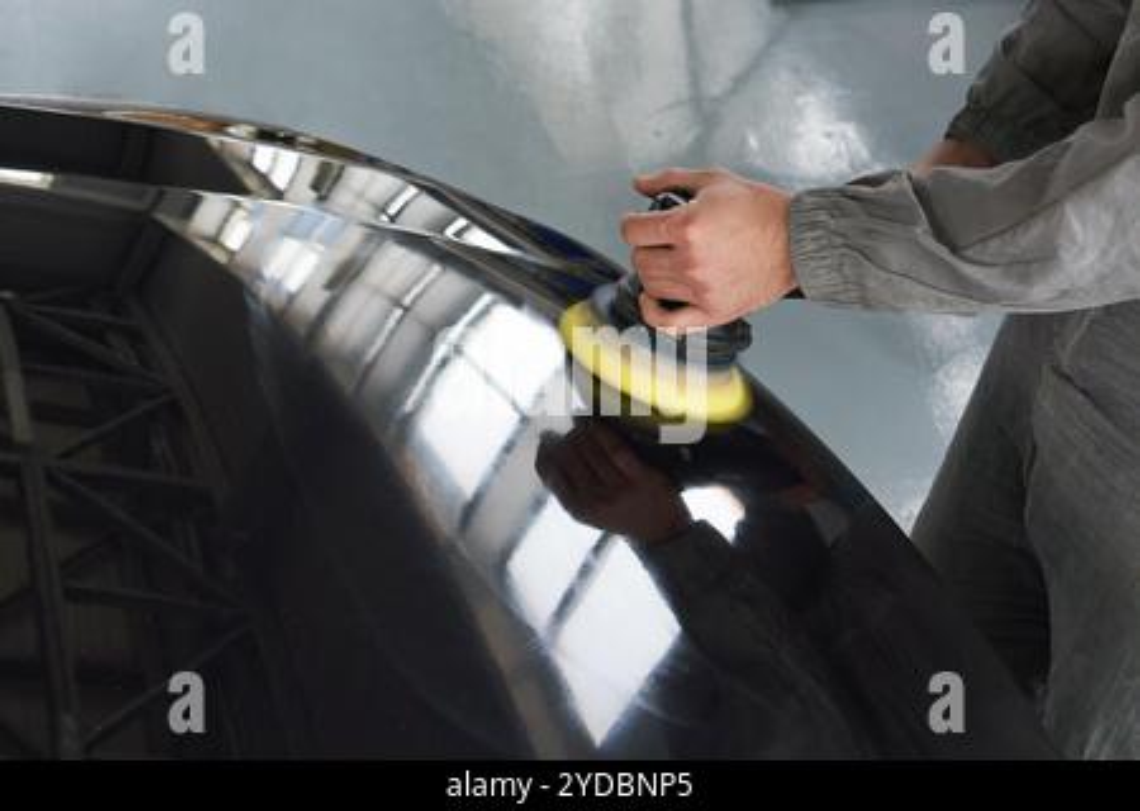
Input: At what distance from the camera does the yellow polishing pad appear in metres? A rough figure will do. Answer in a sentence.
Output: Its depth is about 1.7 metres.
Input: At what distance from the camera does the cuff of sleeve appear in metres? A rough figure will do. Answer in a sentence.
Output: Its depth is about 1.7 metres.
Input: I wonder which is bigger, the cuff of sleeve or the yellow polishing pad. Answer in a sentence.
Output: The yellow polishing pad is physically larger.
